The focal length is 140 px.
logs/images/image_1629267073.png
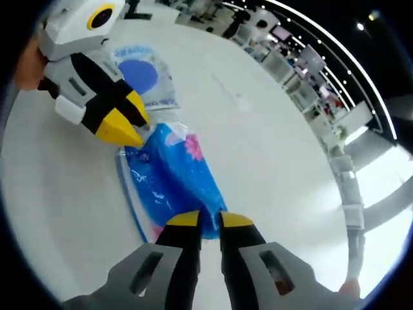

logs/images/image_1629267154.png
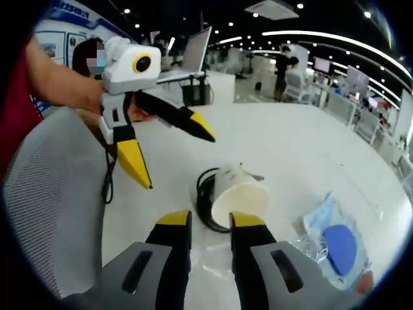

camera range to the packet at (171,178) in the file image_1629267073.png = 0.129 meters
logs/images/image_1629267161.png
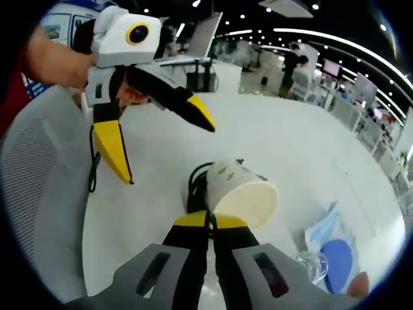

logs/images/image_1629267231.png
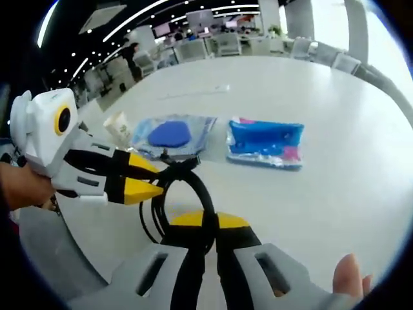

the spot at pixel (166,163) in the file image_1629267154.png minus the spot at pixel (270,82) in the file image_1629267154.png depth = -3.513 meters
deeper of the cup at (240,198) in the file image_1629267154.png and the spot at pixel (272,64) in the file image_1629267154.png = the spot at pixel (272,64) in the file image_1629267154.png
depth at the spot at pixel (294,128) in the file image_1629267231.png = 0.195 meters
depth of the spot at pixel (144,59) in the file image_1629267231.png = 2.110 meters
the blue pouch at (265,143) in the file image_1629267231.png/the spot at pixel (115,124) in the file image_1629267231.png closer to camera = the blue pouch at (265,143) in the file image_1629267231.png
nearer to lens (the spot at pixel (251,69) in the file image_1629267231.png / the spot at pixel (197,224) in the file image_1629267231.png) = the spot at pixel (197,224) in the file image_1629267231.png
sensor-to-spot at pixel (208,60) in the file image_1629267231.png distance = 0.772 meters
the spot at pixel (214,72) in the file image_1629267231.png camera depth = 0.565 meters
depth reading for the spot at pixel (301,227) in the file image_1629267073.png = 0.222 meters
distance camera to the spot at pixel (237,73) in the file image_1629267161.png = 1.707 meters
